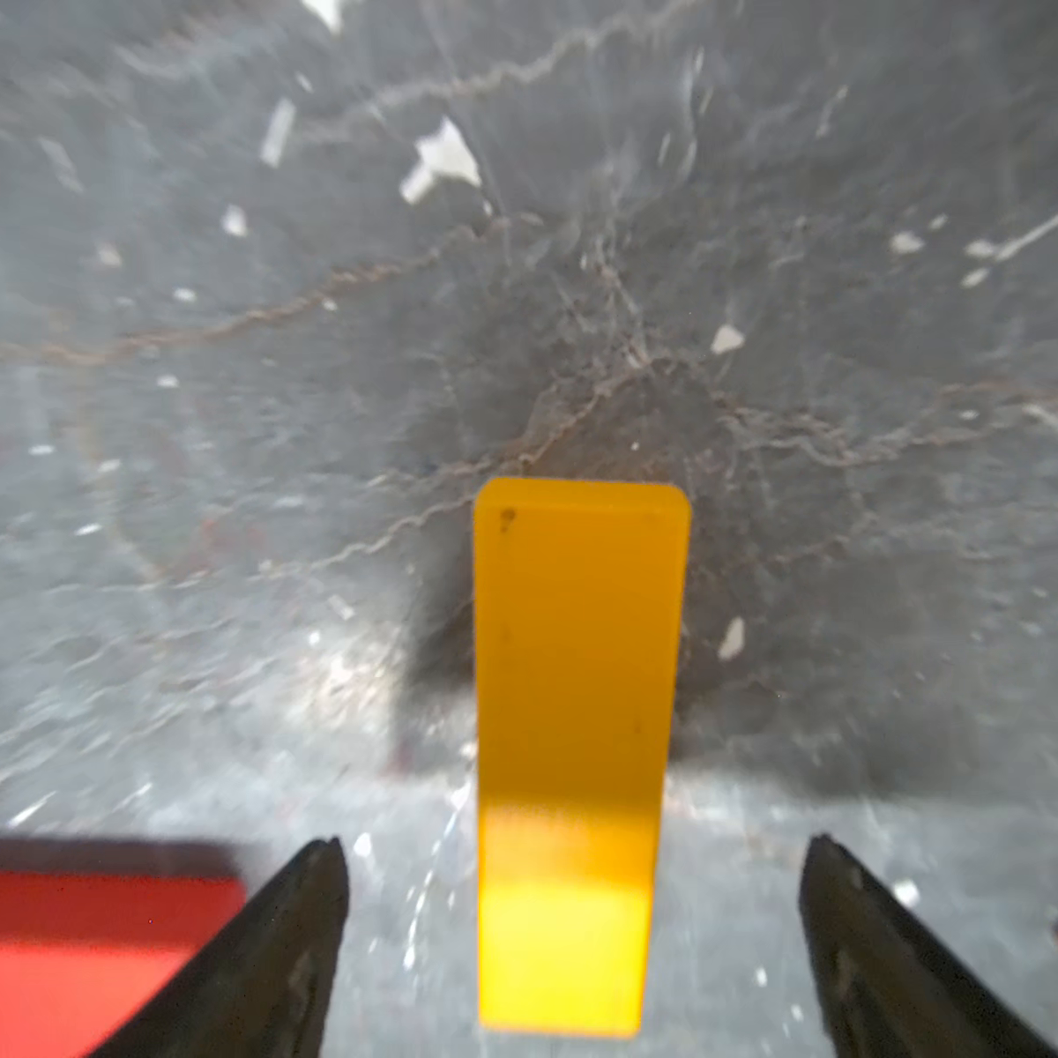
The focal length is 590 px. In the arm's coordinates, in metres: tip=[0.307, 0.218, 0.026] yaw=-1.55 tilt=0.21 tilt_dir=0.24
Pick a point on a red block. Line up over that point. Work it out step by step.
Red block: pixel (22, 960)
Going straight down, the gripper lands at: (593, 868)
Error right in the image ≈ -0.101 m
Error up in the image ≈ -0.024 m
Image right, in the arm's axes = (cos(yaw), sin(yaw)) = (cos(-1.55), sin(-1.55)) = (0.021, -1.000)
Image up, in the arm's axes = (-sin(yaw), cos(yaw)) = (1.000, 0.021)
Move = error right × image right + error up × image up = -0.101 × (0.021, -1.000) + (-0.024) × (1.000, 0.021) = (-0.026, 0.100) m
New position = tip + move = (0.307, 0.218) + (-0.026, 0.100) = (0.281, 0.318) m
Length of the move = √((-0.026)² + 0.100²) = 0.103 m
Already lined up (within 0.02 m)? 0.103 ≥ 0.02, so no
